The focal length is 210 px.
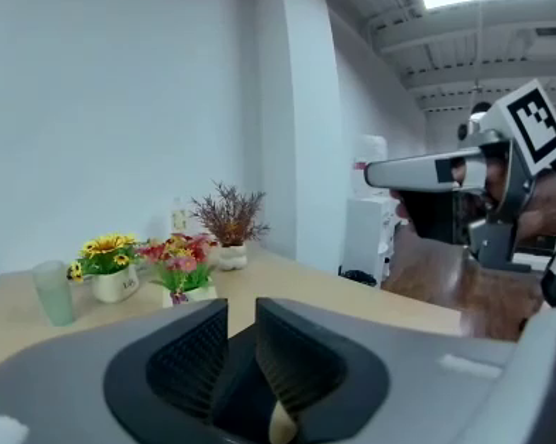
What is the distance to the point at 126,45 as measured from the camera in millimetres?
571

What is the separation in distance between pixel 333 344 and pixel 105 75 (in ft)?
3.386

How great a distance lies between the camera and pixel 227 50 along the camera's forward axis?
3.034ft

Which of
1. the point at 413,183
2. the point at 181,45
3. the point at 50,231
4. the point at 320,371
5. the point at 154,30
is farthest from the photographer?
the point at 181,45

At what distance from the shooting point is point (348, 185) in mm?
1622

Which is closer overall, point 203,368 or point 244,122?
point 203,368

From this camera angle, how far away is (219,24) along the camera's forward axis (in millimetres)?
862

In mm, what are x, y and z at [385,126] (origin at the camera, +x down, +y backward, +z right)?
(-1215, -2561, 1449)

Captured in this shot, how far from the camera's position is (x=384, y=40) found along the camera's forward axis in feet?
6.996

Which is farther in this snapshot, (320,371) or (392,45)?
(392,45)

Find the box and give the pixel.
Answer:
[239,393]

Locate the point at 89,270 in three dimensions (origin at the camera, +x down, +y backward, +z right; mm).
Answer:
(135, -404, -456)

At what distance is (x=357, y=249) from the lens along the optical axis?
1.644 m

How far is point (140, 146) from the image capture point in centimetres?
71.9

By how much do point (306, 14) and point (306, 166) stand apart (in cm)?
100.4

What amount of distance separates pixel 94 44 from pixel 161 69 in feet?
1.030

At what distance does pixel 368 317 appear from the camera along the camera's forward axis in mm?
448

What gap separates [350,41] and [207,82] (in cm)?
197.8
